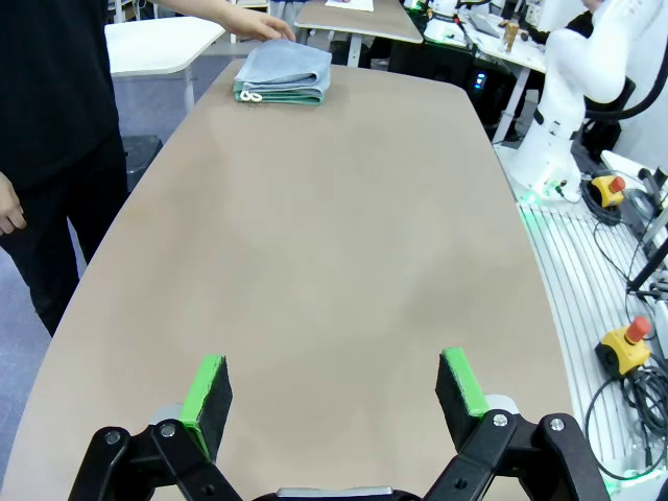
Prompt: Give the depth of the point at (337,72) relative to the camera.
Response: 84.2 cm.

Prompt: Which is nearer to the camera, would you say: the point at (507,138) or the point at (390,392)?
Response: The point at (390,392).

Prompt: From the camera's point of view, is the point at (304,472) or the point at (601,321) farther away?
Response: The point at (601,321).

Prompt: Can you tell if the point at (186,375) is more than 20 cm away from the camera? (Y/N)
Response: Y.

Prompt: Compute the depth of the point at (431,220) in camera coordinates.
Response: 52.4 cm.

